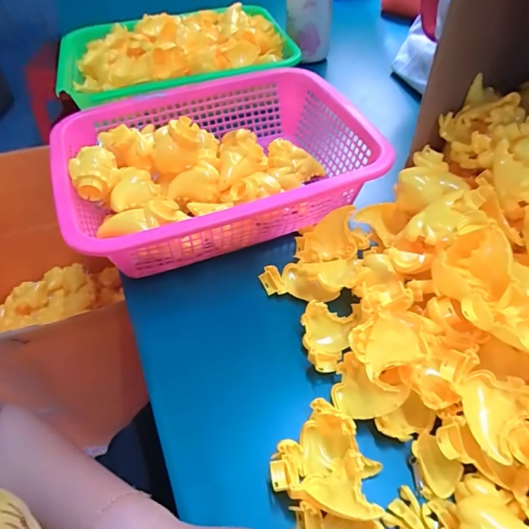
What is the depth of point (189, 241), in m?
0.460
